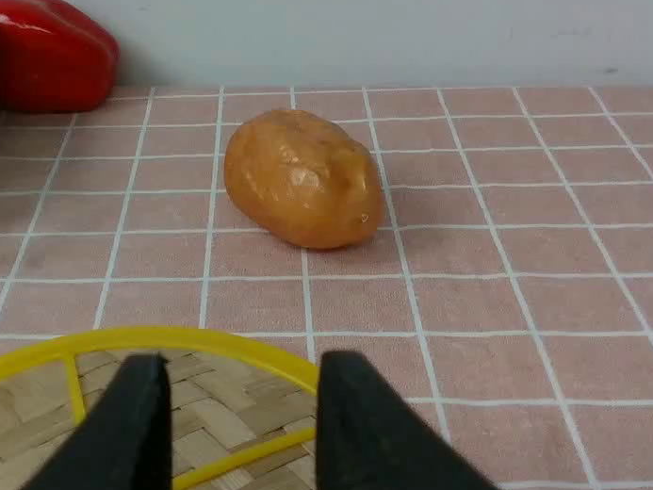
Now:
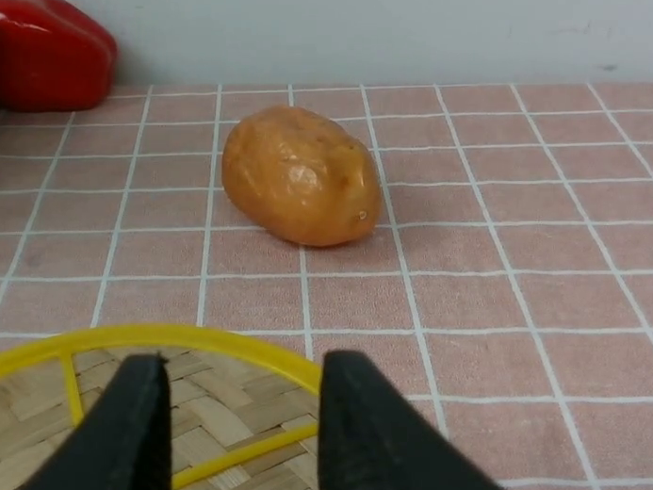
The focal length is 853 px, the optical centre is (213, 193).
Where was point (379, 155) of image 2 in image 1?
[380, 157]
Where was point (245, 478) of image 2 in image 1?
[248, 480]
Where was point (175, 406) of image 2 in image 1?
[177, 408]
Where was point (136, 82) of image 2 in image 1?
[137, 83]
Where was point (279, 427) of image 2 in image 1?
[281, 429]
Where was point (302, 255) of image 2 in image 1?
[303, 258]
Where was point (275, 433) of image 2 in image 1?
[277, 436]
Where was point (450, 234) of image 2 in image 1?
[452, 236]
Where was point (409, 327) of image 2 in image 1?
[411, 329]
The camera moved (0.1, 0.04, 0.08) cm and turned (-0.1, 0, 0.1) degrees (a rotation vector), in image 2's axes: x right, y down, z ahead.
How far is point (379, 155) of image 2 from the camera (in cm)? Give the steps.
Same point in image 1: (380, 157)
Lens distortion: small
With the camera's turn undone = (380, 157) rotated by (0.1, 0, -0.1) degrees = (380, 155)
Disparity in x = 380 - 379 = 1 px, too small to triangulate
Estimated depth: about 49.3 cm
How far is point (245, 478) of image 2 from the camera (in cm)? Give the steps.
Same point in image 1: (248, 480)
Lens distortion: small
With the camera's turn undone = (248, 480) rotated by (0.1, 0, -0.1) degrees = (248, 478)
Disparity in x = 248 - 245 = 3 px, too small to triangulate
Estimated depth: about 26.4 cm
